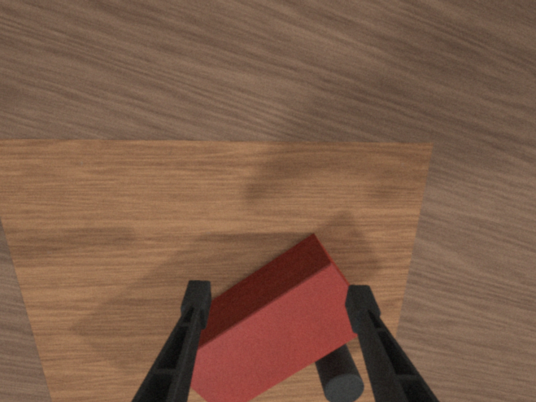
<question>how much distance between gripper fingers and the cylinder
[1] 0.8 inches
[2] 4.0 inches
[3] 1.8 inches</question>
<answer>[2]</answer>
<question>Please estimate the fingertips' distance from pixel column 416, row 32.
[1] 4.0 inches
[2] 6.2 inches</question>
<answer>[2]</answer>
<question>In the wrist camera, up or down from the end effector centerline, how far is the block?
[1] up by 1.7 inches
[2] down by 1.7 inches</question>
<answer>[2]</answer>
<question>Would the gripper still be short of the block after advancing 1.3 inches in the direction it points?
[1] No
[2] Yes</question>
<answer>[1]</answer>
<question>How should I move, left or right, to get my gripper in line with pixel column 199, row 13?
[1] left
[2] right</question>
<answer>[1]</answer>
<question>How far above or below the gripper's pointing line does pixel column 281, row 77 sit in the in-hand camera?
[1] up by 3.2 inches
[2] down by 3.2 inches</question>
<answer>[1]</answer>
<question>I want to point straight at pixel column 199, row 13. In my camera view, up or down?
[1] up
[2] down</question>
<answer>[1]</answer>
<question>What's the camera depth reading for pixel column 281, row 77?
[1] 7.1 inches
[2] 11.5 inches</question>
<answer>[1]</answer>
